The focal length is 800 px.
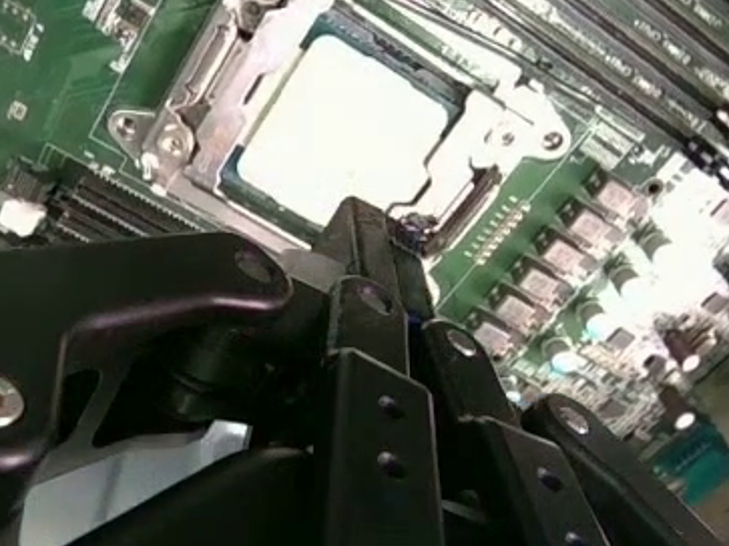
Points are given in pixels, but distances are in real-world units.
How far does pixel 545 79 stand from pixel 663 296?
76 mm

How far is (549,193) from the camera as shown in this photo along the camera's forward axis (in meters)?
0.217

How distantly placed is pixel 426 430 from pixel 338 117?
0.384 ft

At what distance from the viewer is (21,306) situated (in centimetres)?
8.0

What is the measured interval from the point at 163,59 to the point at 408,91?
0.199 ft

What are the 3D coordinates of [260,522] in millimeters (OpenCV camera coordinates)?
(-10, 24, 76)

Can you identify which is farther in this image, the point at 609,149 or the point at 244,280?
the point at 609,149

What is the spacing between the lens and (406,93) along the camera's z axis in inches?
7.57

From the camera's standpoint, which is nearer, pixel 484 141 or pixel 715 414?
pixel 484 141

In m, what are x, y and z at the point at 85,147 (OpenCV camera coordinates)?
(-0.073, -0.033, 0.204)

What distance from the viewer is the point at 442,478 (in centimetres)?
10.7

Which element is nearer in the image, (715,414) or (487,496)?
(487,496)

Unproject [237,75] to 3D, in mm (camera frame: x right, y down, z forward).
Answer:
(-30, -47, 190)

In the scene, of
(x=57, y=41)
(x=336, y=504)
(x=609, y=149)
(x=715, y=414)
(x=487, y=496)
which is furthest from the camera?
(x=715, y=414)

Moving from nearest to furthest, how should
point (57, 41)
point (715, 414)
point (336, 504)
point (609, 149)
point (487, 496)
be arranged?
point (336, 504)
point (487, 496)
point (57, 41)
point (609, 149)
point (715, 414)

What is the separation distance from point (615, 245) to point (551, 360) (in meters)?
0.037

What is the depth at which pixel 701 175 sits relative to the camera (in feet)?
0.709

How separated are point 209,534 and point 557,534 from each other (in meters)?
0.038

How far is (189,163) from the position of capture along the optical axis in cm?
20.1

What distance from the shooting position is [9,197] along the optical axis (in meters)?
0.204

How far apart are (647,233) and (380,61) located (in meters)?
0.090

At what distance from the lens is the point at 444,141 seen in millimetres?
200

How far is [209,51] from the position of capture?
0.187m
